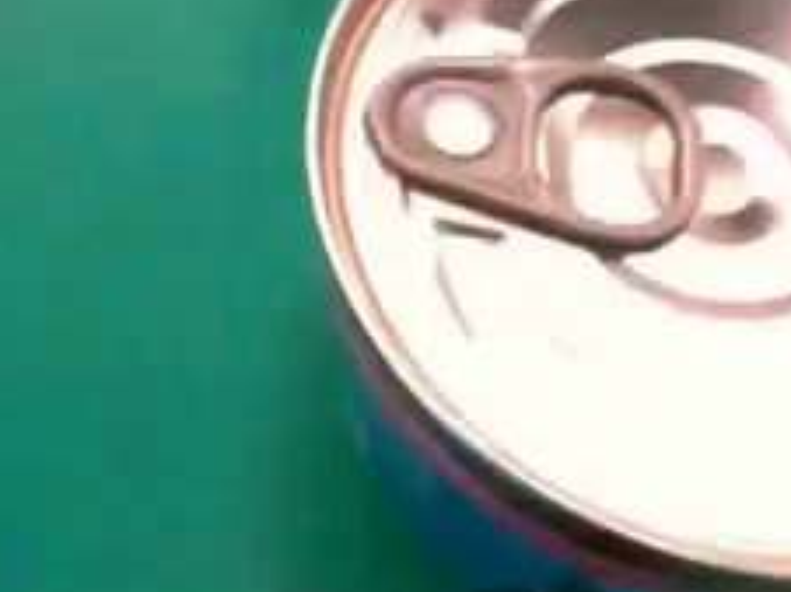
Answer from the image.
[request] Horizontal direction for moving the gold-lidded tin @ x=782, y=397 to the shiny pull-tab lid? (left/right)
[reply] left
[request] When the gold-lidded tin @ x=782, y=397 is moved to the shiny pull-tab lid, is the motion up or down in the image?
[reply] up
